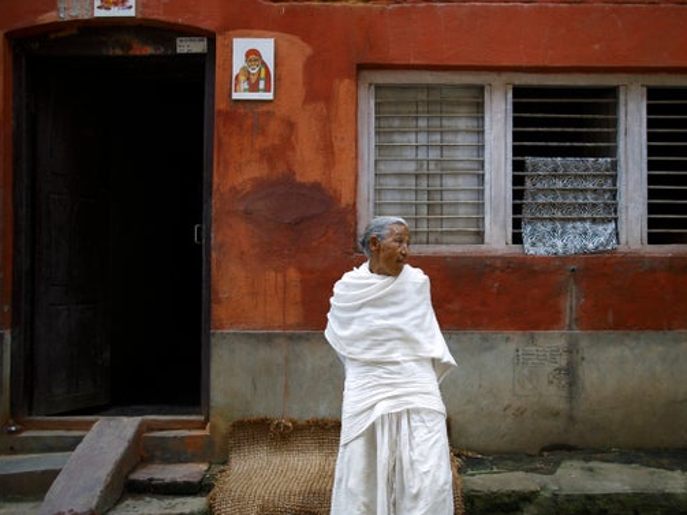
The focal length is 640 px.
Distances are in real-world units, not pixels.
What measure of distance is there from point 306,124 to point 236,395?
6.39 ft

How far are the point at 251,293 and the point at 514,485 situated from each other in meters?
2.15

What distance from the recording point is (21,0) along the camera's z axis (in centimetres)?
468

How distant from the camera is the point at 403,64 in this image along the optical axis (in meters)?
4.60

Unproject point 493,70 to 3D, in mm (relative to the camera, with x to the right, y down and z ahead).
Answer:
(1096, -1359, 4661)

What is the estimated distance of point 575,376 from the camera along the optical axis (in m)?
4.43

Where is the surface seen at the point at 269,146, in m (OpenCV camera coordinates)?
(-0.51, -0.77, 4.58)

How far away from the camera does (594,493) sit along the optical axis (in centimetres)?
369

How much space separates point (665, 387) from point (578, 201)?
1.47 metres

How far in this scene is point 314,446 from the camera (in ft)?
14.4

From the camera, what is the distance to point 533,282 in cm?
449

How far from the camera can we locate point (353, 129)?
457 centimetres

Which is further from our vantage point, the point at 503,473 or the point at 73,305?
the point at 73,305

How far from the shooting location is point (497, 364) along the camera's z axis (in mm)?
4464

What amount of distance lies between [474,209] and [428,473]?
223 centimetres

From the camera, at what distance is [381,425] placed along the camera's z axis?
3.27 metres

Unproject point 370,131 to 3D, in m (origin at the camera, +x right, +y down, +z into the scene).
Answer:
(0.21, -0.92, 4.77)

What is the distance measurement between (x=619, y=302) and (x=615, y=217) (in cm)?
66

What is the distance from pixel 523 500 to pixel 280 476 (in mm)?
1502

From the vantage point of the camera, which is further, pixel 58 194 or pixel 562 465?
pixel 58 194
